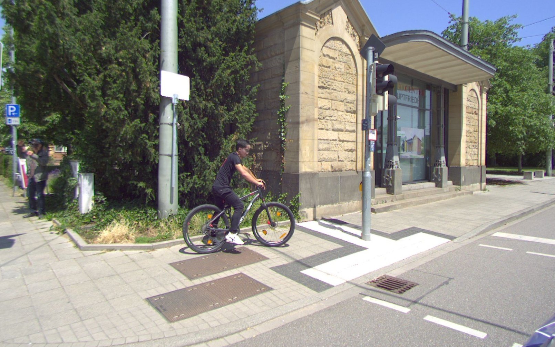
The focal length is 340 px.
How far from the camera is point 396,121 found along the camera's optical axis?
10232mm

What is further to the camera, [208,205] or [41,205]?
[41,205]

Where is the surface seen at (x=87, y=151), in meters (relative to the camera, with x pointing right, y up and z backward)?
(-3.62, 0.41, -6.44)

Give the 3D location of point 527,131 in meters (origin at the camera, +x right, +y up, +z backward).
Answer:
(11.96, 1.96, -16.58)

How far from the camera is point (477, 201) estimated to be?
1107 centimetres

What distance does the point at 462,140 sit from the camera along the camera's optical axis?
44.0 ft

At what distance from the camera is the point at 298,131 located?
7.32 m

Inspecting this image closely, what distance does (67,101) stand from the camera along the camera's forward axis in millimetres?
7341

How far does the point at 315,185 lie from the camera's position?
7.59m

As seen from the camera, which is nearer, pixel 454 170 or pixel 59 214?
pixel 59 214

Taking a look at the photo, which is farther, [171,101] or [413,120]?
[413,120]

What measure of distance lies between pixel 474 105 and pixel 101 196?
14.3 metres

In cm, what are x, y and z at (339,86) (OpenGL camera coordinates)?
(149, 203, -828)

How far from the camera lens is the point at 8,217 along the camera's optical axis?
278 inches

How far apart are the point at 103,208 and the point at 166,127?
1911 mm

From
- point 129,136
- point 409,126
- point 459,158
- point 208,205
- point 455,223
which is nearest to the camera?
point 208,205

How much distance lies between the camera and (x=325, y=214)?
312 inches

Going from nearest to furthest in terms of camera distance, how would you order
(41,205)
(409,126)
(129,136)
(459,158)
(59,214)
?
(129,136)
(59,214)
(41,205)
(409,126)
(459,158)

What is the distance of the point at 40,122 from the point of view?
7388 mm

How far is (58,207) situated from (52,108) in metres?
2.34

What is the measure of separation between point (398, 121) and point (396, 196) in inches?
111

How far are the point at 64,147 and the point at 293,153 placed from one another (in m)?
5.20

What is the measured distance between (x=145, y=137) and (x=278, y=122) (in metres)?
3.01
